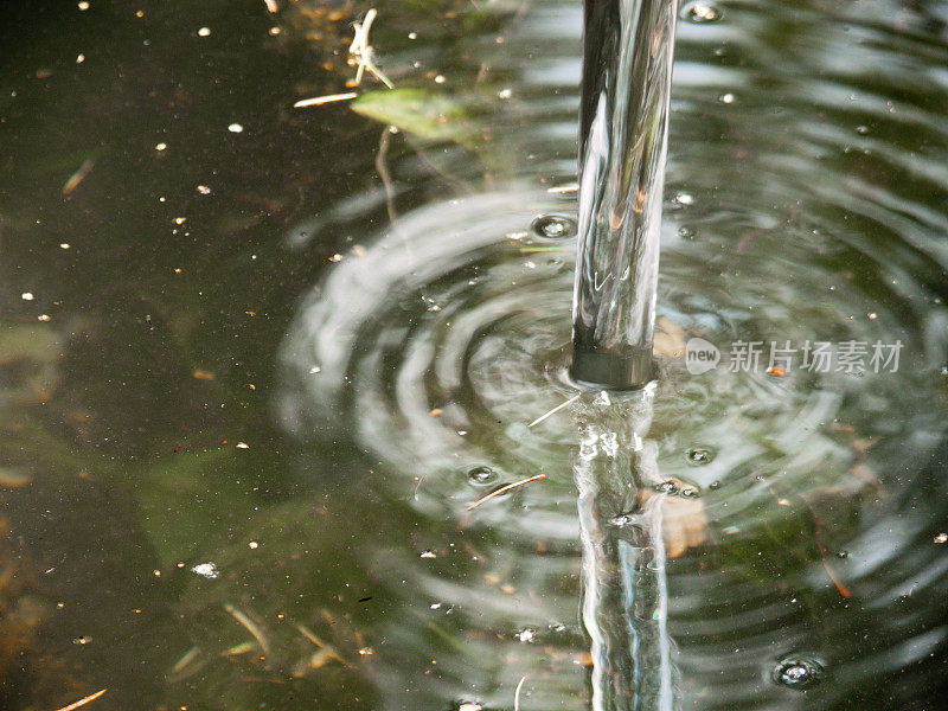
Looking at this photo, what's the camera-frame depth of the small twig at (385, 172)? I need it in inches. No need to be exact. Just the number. 30
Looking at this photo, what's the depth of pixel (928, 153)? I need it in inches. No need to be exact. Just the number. 30
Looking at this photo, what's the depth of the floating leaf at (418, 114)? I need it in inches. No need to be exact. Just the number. 32
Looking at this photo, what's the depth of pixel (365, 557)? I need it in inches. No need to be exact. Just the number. 24
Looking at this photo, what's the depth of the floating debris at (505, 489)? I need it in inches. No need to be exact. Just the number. 25
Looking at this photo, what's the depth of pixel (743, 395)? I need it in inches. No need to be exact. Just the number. 26
